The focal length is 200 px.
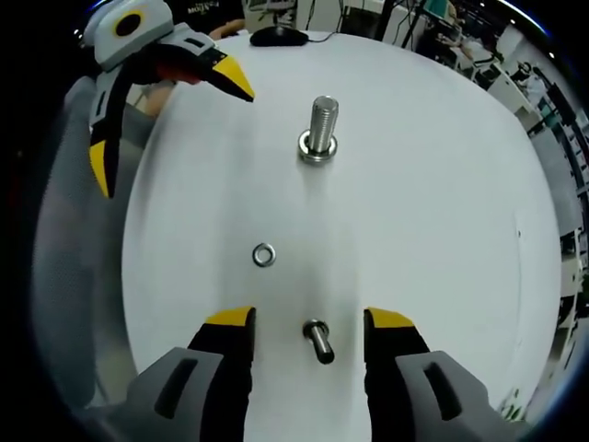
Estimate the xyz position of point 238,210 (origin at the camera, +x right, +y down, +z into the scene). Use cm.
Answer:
(-5.4, -1.3, 16.5)

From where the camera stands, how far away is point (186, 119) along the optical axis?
19.3 centimetres

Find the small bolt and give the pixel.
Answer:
(317, 340)

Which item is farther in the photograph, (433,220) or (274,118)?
(274,118)

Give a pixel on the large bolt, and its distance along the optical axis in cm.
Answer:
(321, 124), 13.1 cm

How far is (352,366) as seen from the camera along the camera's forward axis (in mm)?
134

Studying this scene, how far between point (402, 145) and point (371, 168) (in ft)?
0.201

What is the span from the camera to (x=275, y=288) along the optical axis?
0.150m

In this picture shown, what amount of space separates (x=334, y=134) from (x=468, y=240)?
0.657 feet

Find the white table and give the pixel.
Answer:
(442, 184)

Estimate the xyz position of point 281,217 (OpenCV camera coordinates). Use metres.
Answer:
(-0.017, -0.007, 0.165)

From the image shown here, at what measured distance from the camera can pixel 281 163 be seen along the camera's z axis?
0.583 feet

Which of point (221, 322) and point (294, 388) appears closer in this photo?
point (221, 322)

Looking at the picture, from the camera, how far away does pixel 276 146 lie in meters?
0.182

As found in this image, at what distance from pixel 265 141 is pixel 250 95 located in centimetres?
6.0

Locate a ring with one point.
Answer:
[317,150]

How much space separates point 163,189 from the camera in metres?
0.168

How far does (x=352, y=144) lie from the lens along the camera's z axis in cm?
18.7

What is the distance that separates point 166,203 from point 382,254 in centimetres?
21.4

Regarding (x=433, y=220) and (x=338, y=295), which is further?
(x=433, y=220)

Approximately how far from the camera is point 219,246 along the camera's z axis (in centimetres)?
15.7
